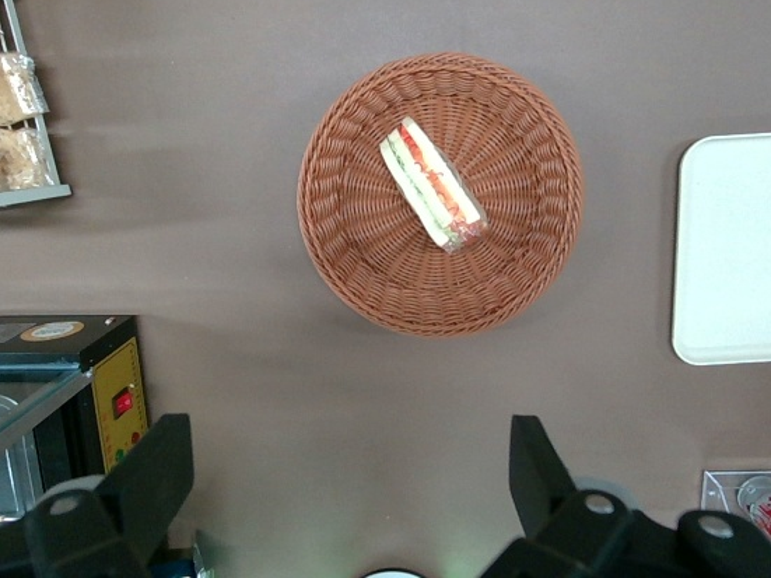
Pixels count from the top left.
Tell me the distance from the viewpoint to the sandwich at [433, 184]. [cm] Roughly 51.0cm
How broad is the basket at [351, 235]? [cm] Roughly 29.1cm
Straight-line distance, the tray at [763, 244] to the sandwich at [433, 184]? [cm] Roughly 39.9cm
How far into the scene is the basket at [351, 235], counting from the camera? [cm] Roughly 61.3cm
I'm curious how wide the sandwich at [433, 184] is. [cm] Roughly 5.3cm
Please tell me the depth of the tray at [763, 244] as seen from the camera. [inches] Roughly 24.1in
